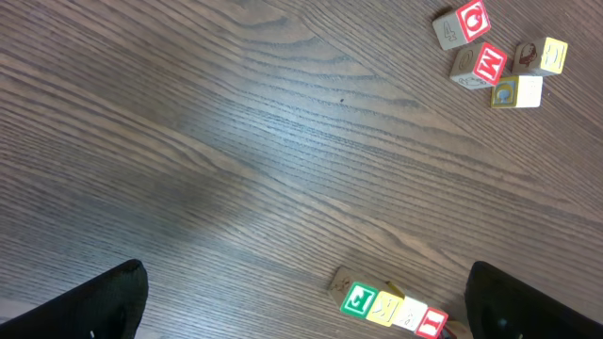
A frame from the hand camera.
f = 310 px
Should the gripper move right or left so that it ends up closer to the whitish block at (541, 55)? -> Right.
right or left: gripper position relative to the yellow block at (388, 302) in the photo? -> Left.
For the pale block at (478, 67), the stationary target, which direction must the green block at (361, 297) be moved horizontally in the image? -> Right.
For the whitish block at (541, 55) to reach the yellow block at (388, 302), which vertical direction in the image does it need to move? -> Down.
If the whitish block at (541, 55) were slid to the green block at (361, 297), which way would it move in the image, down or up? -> Down.
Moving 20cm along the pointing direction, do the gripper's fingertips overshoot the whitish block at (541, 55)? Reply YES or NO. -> NO.
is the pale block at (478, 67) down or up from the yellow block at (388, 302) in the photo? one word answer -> Up.
